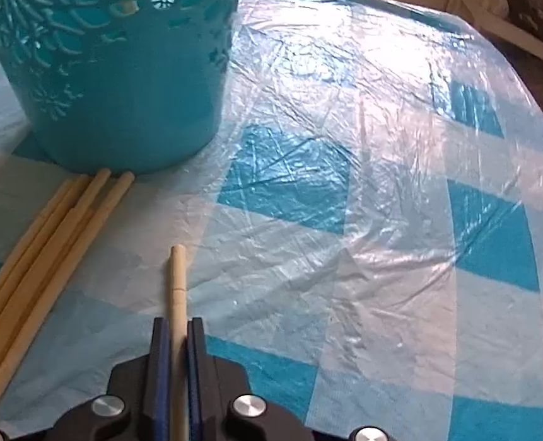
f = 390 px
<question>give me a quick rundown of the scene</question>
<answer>A dark two-fingered gripper is over a table with a shiny, wrinkled blue and white checked plastic cover, with a thin wooden stick between its fingers. More wooden sticks lie together at the left, and a teal container with a cutout pattern stands at the upper left.</answer>
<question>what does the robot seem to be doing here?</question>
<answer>It looks to be picking up or handling thin wooden sticks one at a time.</answer>
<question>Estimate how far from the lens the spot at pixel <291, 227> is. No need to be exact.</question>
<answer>16 cm</answer>
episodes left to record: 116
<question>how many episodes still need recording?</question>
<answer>There are 116 episodes left to record.</answer>
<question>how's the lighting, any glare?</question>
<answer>Yes, there's strong glare on the shiny plastic surface, mostly toward the top of the frame.</answer>
